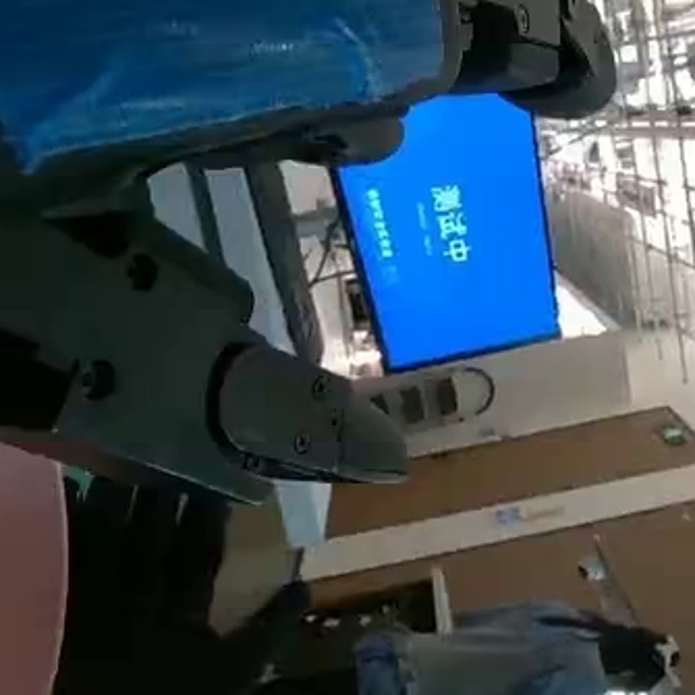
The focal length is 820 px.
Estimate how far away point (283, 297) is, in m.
1.211
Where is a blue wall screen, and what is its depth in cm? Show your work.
Position in the image: (445, 233)
Edges: (353, 250), (543, 208)
Size in the image = sqrt((543 - 353)**2 + (250 - 208)**2) = 195 px
Physical size ~ 30.7 cm
Distance from the camera = focal length * physical size / size in the image = 820 * 30.7 / 195 = 129.1 cm
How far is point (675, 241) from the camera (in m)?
5.139
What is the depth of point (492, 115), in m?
1.239
